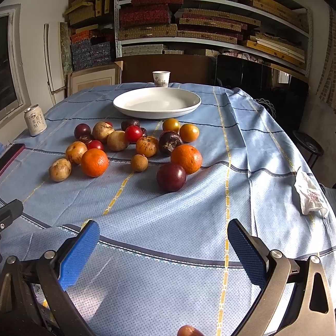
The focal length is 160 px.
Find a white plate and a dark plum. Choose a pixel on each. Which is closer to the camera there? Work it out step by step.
White plate: at (188, 108), depth ≈ 35.9 cm
Dark plum: at (170, 176), depth ≈ 20.4 cm
Comparison: 20.4 < 35.9
Answer: dark plum
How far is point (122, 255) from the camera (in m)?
0.142
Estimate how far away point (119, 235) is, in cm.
15.9
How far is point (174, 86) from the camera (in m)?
0.629
